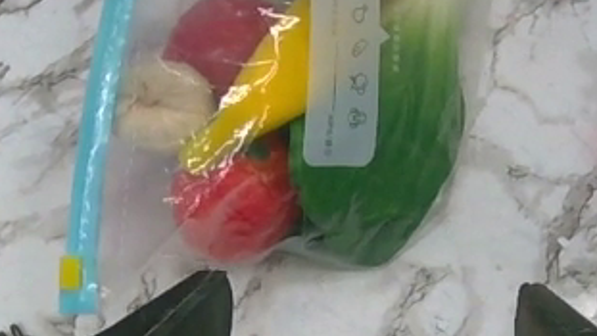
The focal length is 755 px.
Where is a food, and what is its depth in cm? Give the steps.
Pixel: (237, 198)
Edges: (223, 162), (264, 255)
Size in the image = √((264 − 223)² + (255 − 162)²) = 102 px
Actual size ≈ 5.0 cm
Distance from the camera = focal length × actual size / size in the image = 755 × 5.0 / 102 = 37.0 cm
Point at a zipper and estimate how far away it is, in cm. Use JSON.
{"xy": [102, 104], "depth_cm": 33.2}
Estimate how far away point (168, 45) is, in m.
0.352
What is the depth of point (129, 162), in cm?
35.4
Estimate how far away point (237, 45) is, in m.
0.339
